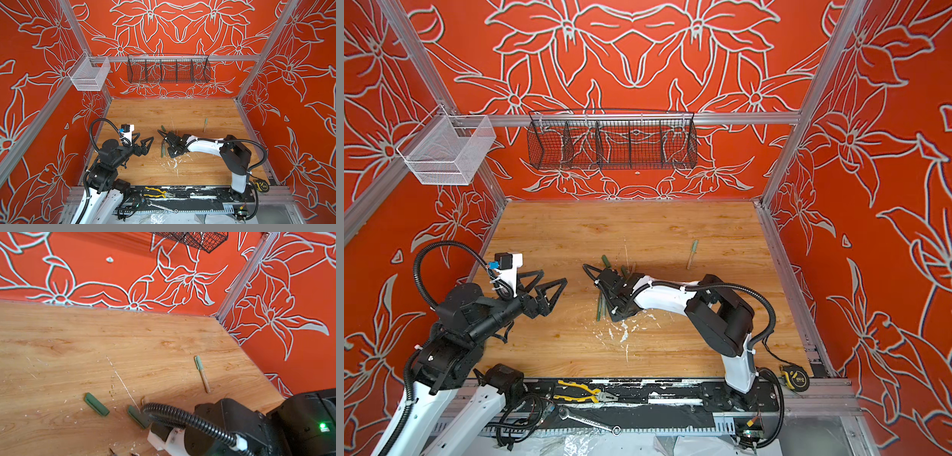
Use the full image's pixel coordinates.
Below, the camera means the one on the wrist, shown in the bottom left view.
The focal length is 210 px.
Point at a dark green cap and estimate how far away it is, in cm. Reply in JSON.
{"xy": [96, 403], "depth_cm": 41.3}
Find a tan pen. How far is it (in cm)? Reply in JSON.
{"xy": [205, 382], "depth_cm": 61.6}
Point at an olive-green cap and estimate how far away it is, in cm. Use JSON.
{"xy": [138, 416], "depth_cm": 43.9}
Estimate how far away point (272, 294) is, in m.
0.843
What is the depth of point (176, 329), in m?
0.757
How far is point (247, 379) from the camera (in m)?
0.736
